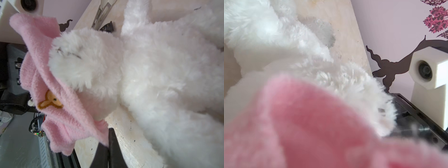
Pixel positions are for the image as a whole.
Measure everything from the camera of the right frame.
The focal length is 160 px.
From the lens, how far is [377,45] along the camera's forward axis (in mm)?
745

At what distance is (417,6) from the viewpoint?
2.160 feet

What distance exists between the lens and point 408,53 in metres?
0.690

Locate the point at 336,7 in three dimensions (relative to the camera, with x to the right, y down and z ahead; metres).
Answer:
(0.001, -0.237, 0.545)

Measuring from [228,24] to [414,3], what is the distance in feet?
2.306

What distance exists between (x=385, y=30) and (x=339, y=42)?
1.057 ft

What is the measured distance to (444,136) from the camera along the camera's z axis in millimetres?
174

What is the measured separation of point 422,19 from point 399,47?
0.122m

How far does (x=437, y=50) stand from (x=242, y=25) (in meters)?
0.186

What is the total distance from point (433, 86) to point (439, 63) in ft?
0.084

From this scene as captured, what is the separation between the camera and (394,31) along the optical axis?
2.317 ft

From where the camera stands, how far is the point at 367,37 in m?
0.763

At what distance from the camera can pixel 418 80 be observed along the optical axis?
17.9 centimetres

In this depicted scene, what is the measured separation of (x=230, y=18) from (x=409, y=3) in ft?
2.292

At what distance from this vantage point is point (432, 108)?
0.187m

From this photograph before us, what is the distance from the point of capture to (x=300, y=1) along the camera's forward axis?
370 mm

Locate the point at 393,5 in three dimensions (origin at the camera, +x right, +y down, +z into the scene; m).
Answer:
(0.237, -0.306, 0.699)

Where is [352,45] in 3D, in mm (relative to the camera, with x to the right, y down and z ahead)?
(58, -128, 581)
